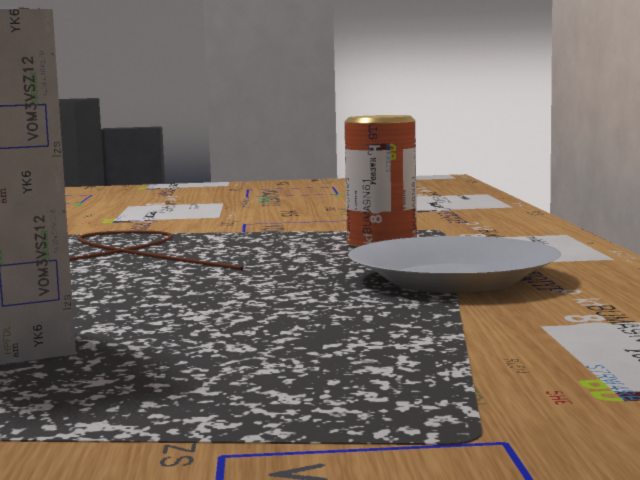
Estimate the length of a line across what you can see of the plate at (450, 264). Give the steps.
Real size ≈ 13.5 cm
Edges: (361, 264), (546, 264)
Apparent size = 546 - 361 = 185 px
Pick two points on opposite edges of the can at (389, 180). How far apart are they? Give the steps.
Real size ≈ 6.4 cm
Edges: (346, 182), (415, 180)
Apparent size = √((415 - 346)² + (182 - 180)²) = 69 px
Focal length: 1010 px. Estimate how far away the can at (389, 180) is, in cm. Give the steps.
Depth = focal length × real size / apparent size = 1010 × 6.4 / 69 = 93.7 cm
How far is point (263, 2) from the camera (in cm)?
305.8
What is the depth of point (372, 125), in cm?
90.8
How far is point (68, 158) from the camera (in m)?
3.209
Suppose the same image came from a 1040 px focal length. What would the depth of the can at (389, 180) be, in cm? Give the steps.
Depth = focal length × real size / apparent size = 1040 × 6.4 / 69 = 96.5 cm
